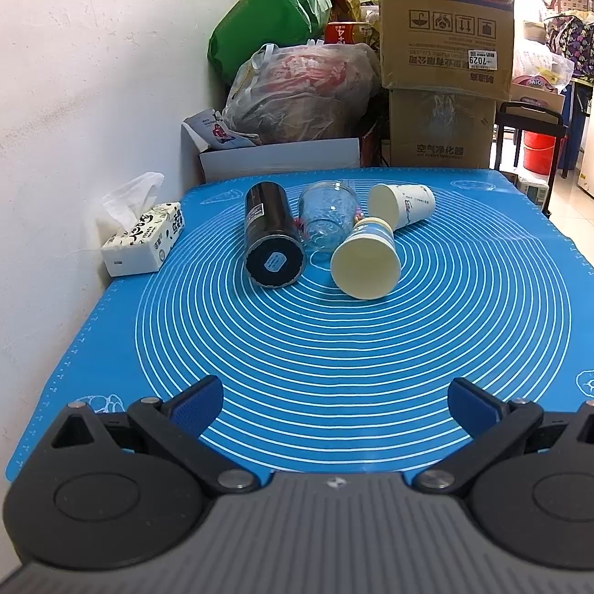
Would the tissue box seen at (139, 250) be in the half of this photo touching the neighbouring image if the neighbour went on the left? yes
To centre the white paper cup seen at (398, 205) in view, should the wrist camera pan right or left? right
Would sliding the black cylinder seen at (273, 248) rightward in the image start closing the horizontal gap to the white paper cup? yes
